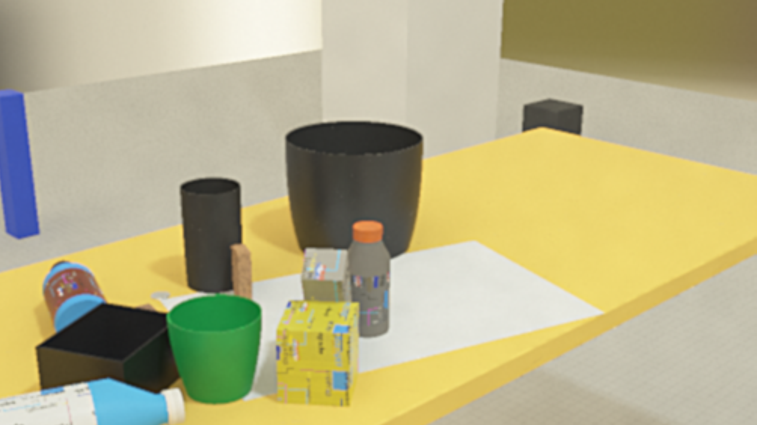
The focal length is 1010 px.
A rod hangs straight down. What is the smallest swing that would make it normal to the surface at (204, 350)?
84°

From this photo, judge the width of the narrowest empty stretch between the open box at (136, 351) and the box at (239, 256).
17.0 centimeters

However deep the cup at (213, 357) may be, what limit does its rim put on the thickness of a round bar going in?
8.6 centimeters

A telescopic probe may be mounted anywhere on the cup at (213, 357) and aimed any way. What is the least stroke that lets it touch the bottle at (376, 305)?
13.0 centimeters

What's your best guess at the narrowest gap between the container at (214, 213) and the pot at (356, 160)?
9.1 centimeters

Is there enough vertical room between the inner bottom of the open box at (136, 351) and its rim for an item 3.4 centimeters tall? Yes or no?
yes

